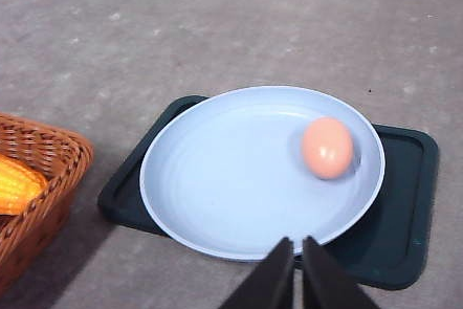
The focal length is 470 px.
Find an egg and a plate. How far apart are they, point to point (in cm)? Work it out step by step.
Egg: at (327, 149), depth: about 38.1 cm
Plate: at (227, 184), depth: about 40.1 cm
Gap in the image plane: about 8.9 cm
Depth gap = 40.1 - 38.1 = 2.0 cm
Distance = sqrt(gap in the image plane^2 + depth gap^2) = sqrt(8.9^2 + 2.0^2) = 9.1 cm
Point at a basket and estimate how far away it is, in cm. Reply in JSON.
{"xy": [13, 238], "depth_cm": 30.5}
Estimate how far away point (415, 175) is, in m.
0.405
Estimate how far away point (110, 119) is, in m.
0.483
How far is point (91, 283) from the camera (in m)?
0.347
